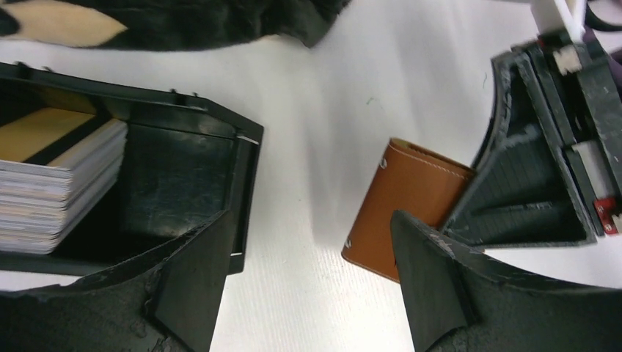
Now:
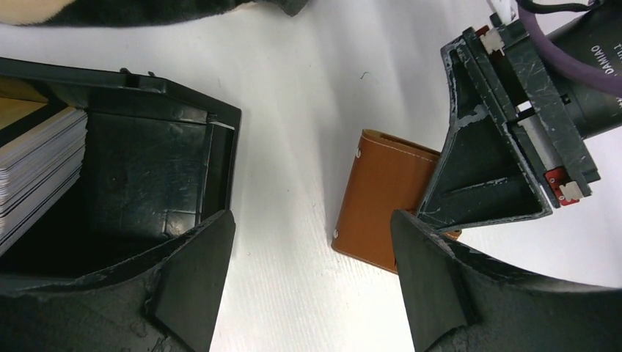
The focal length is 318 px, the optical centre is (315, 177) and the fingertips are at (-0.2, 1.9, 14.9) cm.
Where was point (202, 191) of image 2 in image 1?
[226, 198]
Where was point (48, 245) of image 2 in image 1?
[89, 239]
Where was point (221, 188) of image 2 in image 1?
[243, 196]
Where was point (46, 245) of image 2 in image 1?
[88, 239]
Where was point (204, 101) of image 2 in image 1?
[234, 118]
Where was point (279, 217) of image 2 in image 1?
[290, 224]
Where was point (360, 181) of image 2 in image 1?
[380, 192]
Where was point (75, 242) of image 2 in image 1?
[109, 238]
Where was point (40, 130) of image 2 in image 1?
[94, 137]
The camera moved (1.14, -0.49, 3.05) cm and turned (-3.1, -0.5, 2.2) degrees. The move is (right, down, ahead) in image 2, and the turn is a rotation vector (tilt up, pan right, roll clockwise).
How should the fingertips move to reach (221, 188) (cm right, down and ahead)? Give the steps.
In image 1: (243, 196)
Lens distortion: small
With the camera's turn undone = (243, 196) rotated by (3.1, 0.5, -2.2) degrees = (247, 181)
Shift in x = 247 - 221 = 26 px
Pixels from centre = 247 - 315 = -68 px
Depth = (focal length × move right - pixels from centre × move ahead) / shift = (318 × 1.14 - (-68) × 3.05) / 26 = (362.52 - (-207.4)) / 26 = 569.92 / 26 = 21.9 cm
Right of the camera = (x - centre x) × depth / focal length = (221 - 315) × 21.9 / 318 = -6.5 cm
Down from the camera = (y - centre y) × depth / focal length = (188 - 177) × 21.9 / 318 = 0.8 cm
Offset = (right, down, depth) - fingertips = (-6.5, 0.8, 21.9) - (-0.2, 1.9, 14.9) = (-6.3, -1.1, 7.0) cm
Between the fingers? no
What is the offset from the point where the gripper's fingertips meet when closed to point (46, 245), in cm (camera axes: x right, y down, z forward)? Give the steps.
In image 1: (88, 239)
Lens distortion: small
With the camera's turn undone = (88, 239) rotated by (3.1, 0.5, -2.2) degrees = (97, 229)
Shift in x = 97 - 46 = 51 px
Pixels from centre = 97 - 315 = -218 px
Depth = (focal length × move right - pixels from centre × move ahead) / shift = (318 × 1.14 - (-218) × 3.05) / 51 = (362.52 - (-664.9)) / 51 = 1027.42 / 51 = 20.1 cm
Right of the camera ≈ -17.3 cm
Down from the camera ≈ 4.4 cm
Offset = (right, down, depth) - fingertips = (-17.3, 4.4, 20.1) - (-0.2, 1.9, 14.9) = (-17.1, 2.5, 5.2) cm
Between the fingers? no
